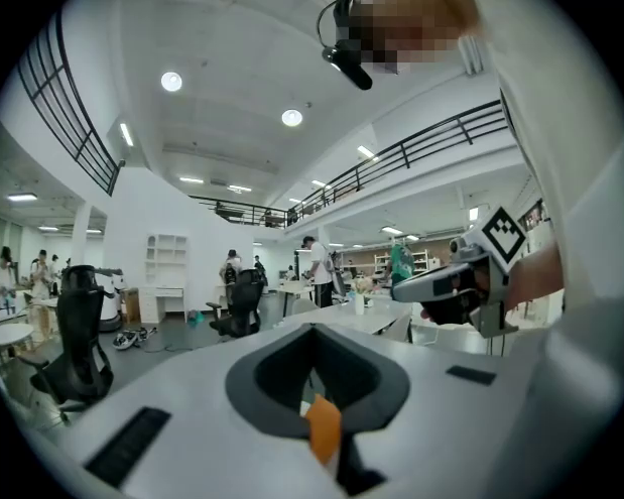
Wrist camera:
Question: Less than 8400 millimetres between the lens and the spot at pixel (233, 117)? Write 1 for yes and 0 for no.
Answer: 1

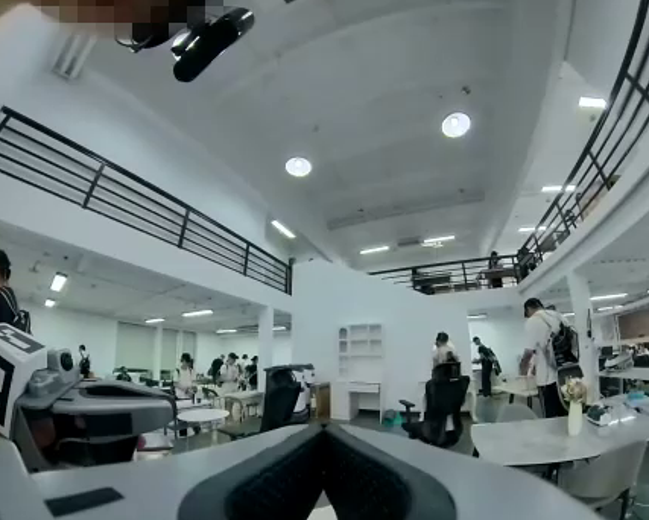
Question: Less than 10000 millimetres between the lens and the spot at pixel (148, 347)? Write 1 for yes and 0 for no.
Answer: 1

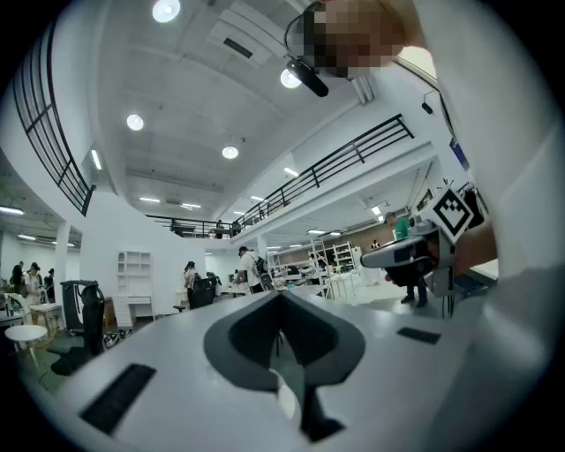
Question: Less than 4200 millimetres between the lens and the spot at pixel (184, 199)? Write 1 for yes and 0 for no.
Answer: 0

